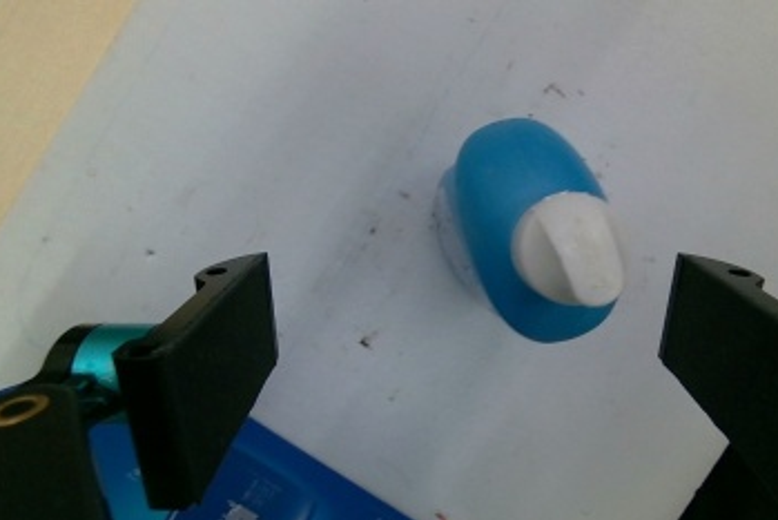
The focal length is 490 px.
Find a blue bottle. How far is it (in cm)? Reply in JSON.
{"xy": [522, 208], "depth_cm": 15.3}
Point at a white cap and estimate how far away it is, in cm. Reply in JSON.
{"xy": [565, 251], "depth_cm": 13.2}
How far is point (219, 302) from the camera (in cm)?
8.2
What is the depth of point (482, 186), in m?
0.17
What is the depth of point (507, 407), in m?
0.33
